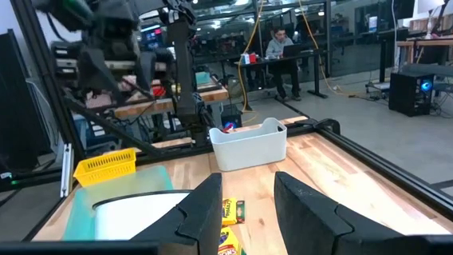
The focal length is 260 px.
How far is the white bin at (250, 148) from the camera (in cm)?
66.8
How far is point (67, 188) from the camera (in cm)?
67.4
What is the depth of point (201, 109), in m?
0.752
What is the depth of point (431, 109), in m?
3.079
